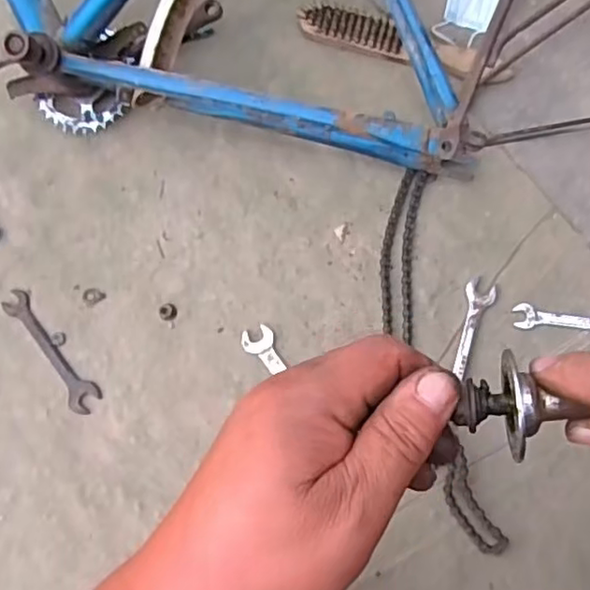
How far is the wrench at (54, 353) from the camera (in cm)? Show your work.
Edge pixels: (3, 301), (89, 414)
True size across the line of sight ≈ 16.4 cm
Apparent size = sqrt((89 - 3)^2 + (414 - 301)^2) = 142 px
Focal length ≈ 640 px
Depth = focal length * true size / apparent size = 640 * 16.4 / 142 = 73.9 cm
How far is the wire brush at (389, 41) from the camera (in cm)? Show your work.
Edge pixels: (296, 14), (511, 71)
True size across the line of sight ≈ 26.6 cm
Apparent size = sqrt((511 - 296)^2 + (71 - 14)^2) = 222 px
Depth = focal length * true size / apparent size = 640 * 26.6 / 222 = 76.7 cm
